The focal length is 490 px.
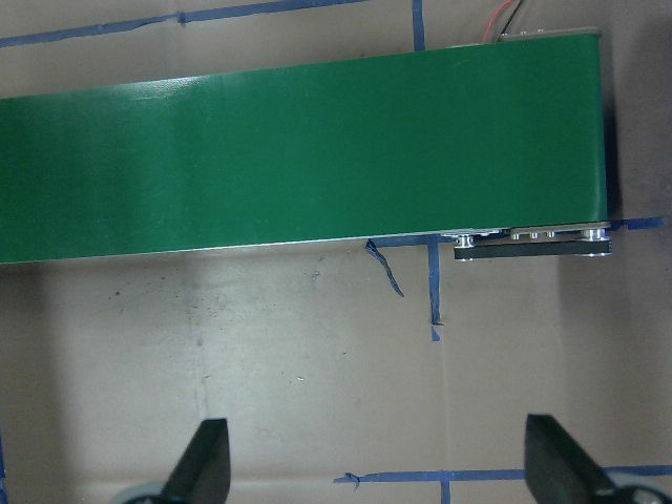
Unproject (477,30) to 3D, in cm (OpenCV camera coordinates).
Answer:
(13.2, -21.0, 46.4)

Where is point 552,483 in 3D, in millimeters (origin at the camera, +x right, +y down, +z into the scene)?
(56, 60, 126)

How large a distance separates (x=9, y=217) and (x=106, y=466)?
11.10 inches

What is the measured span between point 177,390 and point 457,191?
1.148ft

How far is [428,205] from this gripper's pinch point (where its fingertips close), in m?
0.27

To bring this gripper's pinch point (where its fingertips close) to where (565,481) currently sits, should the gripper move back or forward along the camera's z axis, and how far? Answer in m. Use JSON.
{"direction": "back", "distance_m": 0.041}

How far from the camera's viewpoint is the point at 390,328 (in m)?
0.49

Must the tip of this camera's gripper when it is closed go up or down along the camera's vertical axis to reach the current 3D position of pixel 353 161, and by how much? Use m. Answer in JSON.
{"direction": "up", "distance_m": 0.134}

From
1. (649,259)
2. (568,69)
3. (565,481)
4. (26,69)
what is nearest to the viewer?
(565,481)

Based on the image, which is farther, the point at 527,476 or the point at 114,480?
the point at 114,480

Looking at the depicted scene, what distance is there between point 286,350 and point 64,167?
0.27 m

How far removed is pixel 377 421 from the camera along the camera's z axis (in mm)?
496

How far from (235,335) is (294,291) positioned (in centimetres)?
7.8

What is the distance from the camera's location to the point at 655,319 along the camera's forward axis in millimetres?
463

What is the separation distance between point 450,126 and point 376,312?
0.635 feet

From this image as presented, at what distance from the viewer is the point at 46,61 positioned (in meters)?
0.51

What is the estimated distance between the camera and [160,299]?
0.51 metres

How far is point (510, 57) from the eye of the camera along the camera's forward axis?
39.6 cm

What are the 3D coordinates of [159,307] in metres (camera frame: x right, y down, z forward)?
(-0.188, 0.058, 0.513)

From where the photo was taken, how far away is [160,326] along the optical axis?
0.51m

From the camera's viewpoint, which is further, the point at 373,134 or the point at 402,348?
the point at 402,348

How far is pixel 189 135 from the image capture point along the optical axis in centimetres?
42.6

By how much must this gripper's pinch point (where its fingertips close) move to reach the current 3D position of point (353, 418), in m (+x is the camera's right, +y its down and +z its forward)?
(0.004, 0.112, 0.339)

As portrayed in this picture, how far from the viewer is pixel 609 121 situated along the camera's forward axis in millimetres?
455

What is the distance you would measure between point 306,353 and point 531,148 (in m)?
0.29

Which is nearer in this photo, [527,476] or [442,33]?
[527,476]

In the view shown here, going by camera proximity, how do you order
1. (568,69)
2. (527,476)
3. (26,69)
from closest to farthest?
1. (527,476)
2. (568,69)
3. (26,69)
